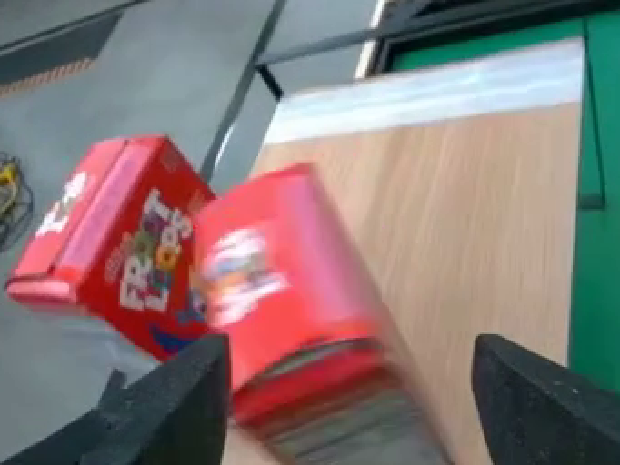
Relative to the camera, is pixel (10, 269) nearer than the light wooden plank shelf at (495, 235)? nope
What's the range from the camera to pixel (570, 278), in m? about 0.25 m
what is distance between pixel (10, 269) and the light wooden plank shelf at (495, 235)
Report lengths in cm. about 244 cm
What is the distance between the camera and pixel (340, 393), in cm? about 14 cm
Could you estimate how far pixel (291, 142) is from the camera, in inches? about 15 in
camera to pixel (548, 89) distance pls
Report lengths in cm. about 32 cm
